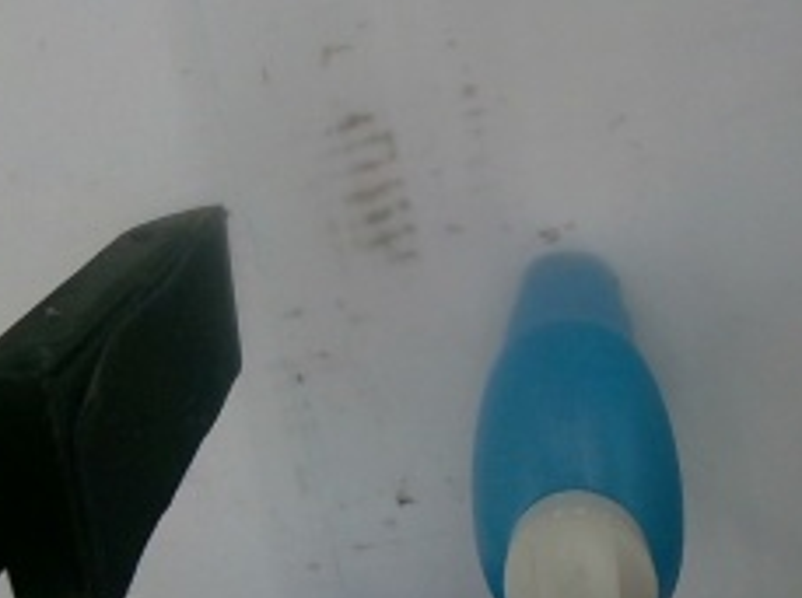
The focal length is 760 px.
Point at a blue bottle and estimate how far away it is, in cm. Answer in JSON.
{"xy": [576, 480], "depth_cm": 17.8}
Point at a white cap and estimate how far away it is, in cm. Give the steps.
Location: (583, 568)
Edges: (509, 550), (646, 550)
Size in the image = 646 - 509 = 137 px
Physical size ≈ 2.9 cm
Depth = focal length · physical size / size in the image = 760 · 2.9 / 137 = 16.1 cm
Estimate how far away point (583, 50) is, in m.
0.34
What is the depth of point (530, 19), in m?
0.34
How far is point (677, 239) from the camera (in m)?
0.34
